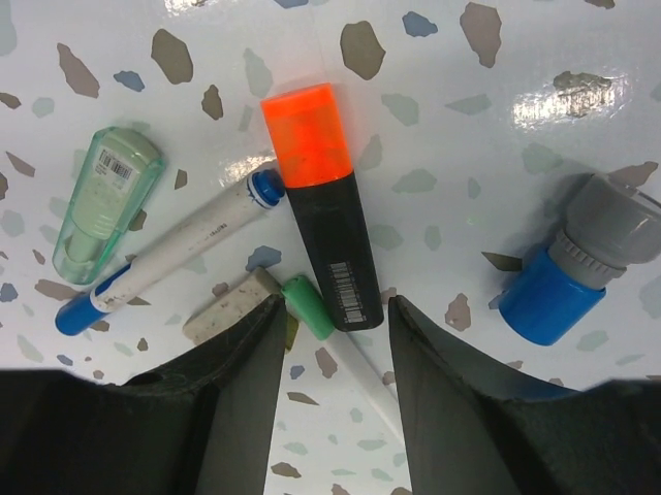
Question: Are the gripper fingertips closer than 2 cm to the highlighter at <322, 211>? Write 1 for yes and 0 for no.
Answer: 0

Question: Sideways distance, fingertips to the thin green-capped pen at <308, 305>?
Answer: Left by 13 mm.

